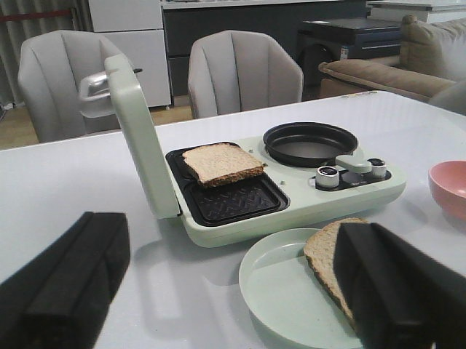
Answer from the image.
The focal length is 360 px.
To reach the lid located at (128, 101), which is stationary, would the pink bowl located at (447, 176) move closer to the camera or farther from the camera? Answer in JSON. -> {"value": "closer"}
Left or right: in which direction does the lid need to move to be horizontally centred, with the camera kept still? Answer in JSON. -> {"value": "right"}
Is a finger opening of 2 cm wide enough for the lid? Answer in JSON. -> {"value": false}
On the screen, to get to the lid, which vertical direction does the pink bowl located at (447, 176) need to take? Answer in JSON. -> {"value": "up"}
Is the lid found to the left or right of the pink bowl located at (447, 176) in this wrist-cam image? Answer in JSON. -> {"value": "left"}
Taking the green plate located at (282, 291) as the starting point, is the pink bowl located at (447, 176) up or down in the frame? Answer in JSON. -> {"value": "up"}
quick one: does the lid move right or left to get to the green plate located at (282, 291)? Answer in JSON. -> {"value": "right"}
